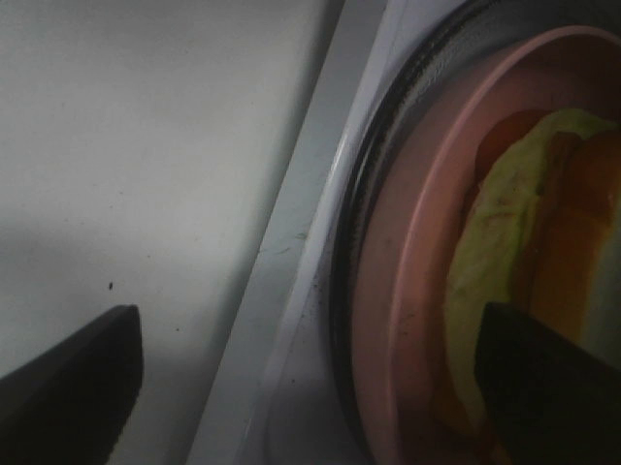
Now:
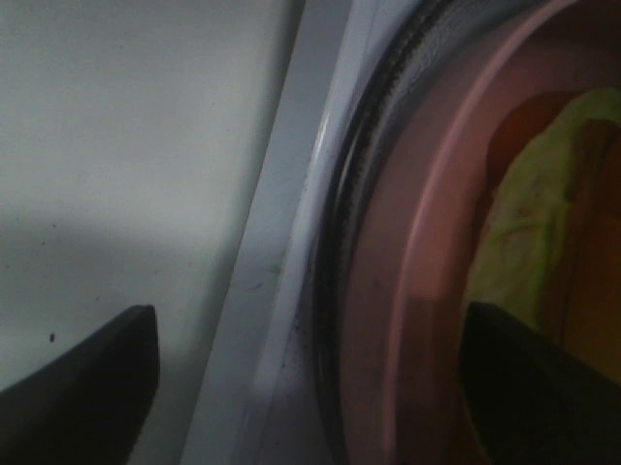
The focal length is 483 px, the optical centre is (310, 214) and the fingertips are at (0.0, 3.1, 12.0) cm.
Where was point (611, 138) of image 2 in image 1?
[576, 147]
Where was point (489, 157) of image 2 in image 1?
[478, 157]
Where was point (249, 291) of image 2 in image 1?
[278, 254]
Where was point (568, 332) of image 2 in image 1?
[533, 300]
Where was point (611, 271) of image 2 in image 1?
[569, 251]
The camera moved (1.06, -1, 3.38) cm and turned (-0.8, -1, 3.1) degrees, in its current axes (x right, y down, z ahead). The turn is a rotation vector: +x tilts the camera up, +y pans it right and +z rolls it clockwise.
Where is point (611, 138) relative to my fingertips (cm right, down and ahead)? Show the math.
Match in image 1: (576, 147)
Lens distortion: small
Corrected for the turn = (576, 147) rotated by (0.8, 1, -3.1) degrees = (583, 125)
Parallax in x = 583 - 611 = -28 px
Pixels from centre = 583 - 310 = 273 px
Depth = (focal length × move right - pixels from centre × move ahead) / parallax = (483 × 1.06 - 273 × 3.38) / (-28) = (511.98 - 922.74) / (-28) = -410.76 / (-28) = 14.7 cm
Right of the camera ≈ 9.0 cm
Down from the camera ≈ -2.3 cm
From the fingertips = (right, down, depth) - fingertips = (9.0, -2.3, 14.7) - (0.0, 3.1, 12.0) = (9.0, -5.4, 2.7) cm
Would closing now pinch that exact spot? no
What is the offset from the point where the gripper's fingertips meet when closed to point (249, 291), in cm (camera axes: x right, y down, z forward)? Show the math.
Match in image 1: (278, 254)
Lens distortion: small
Corrected for the turn = (278, 254) rotated by (0.8, 1, -3.1) degrees = (289, 249)
Parallax in y = 249 - 291 = -42 px
Pixels from centre = 249 - 214 = 35 px
Depth = (focal length × move down - pixels from centre × move ahead) / parallax = (483 × (-1) - 35 × 3.38) / (-42) = (-483 - 118.3) / (-42) = -601.3 / (-42) = 14.3 cm
Right of the camera = (x - centre x) × depth / focal length = (249 - 310) × 14.3 / 483 = -1.8 cm
Down from the camera = (y - centre y) × depth / focal length = (291 - 214) × 14.3 / 483 = 2.3 cm
From the fingertips = (right, down, depth) - fingertips = (-1.8, 2.3, 14.3) - (0.0, 3.1, 12.0) = (-1.8, -0.8, 2.3) cm
Would closing now pinch that exact spot? no
